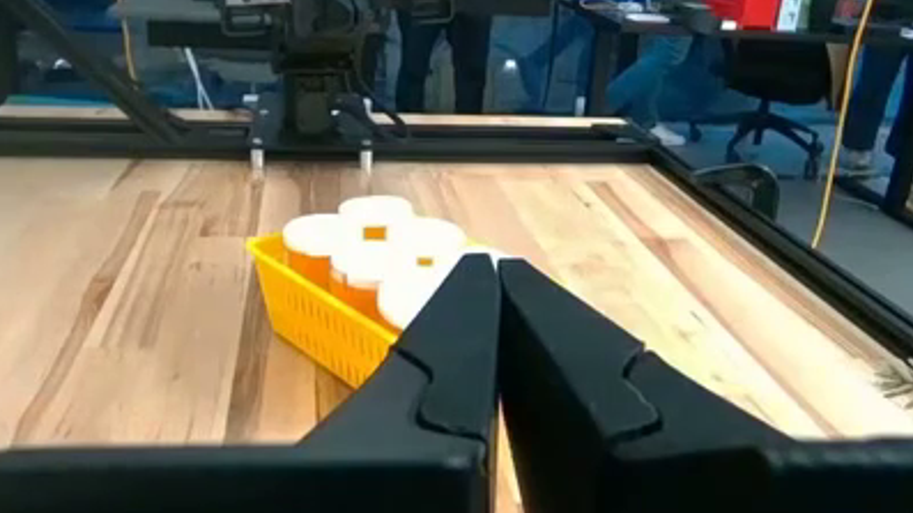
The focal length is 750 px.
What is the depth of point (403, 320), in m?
0.35
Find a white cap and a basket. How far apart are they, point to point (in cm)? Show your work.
White cap: pixel (316, 231), depth ≈ 43.4 cm
Basket: pixel (320, 325), depth ≈ 40.2 cm
Difference across the image ≈ 4.8 cm
Depth difference = 43.4 - 40.2 = 3.2 cm
Total distance = √(difference across the image² + depth difference²) = √(4.8² + 3.2²) = 5.8 cm
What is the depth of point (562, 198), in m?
0.70
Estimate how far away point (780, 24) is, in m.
2.72
